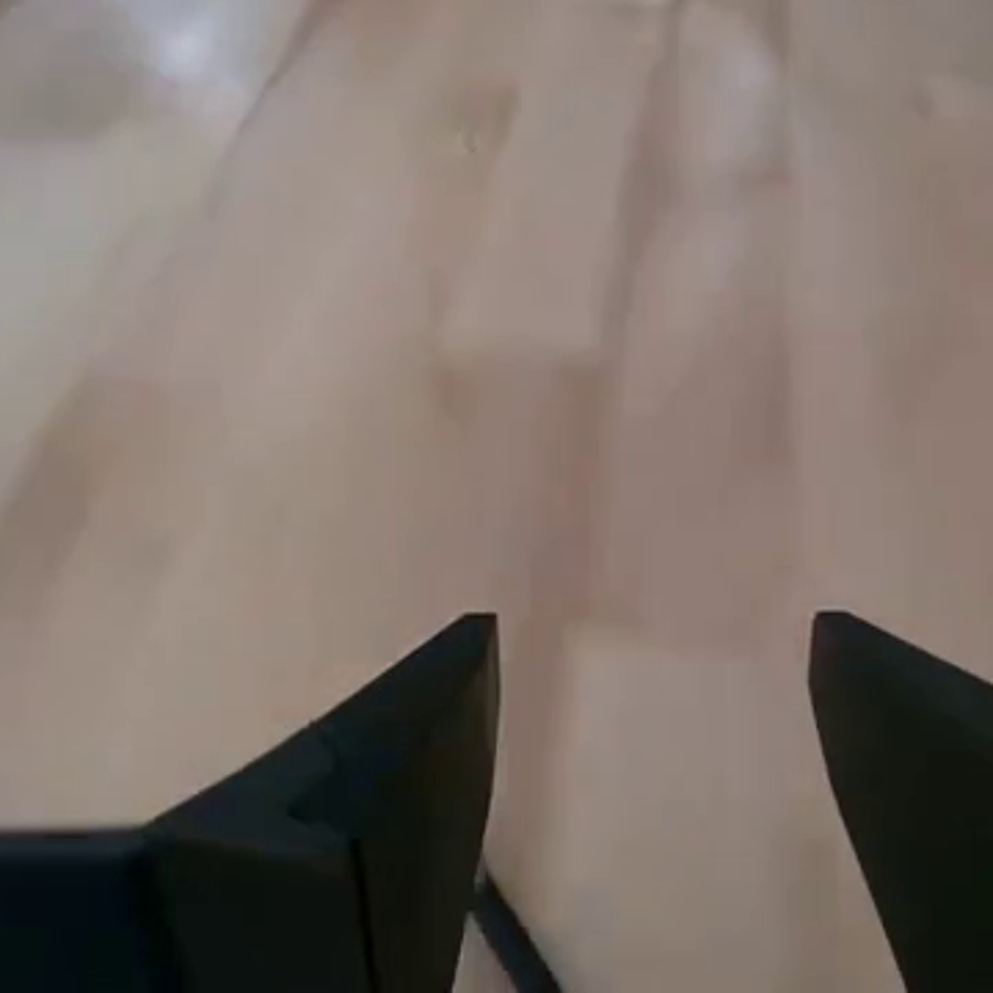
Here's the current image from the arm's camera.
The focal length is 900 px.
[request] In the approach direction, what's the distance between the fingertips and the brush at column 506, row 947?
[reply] 2.2 cm
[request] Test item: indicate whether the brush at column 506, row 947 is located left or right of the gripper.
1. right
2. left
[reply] 2
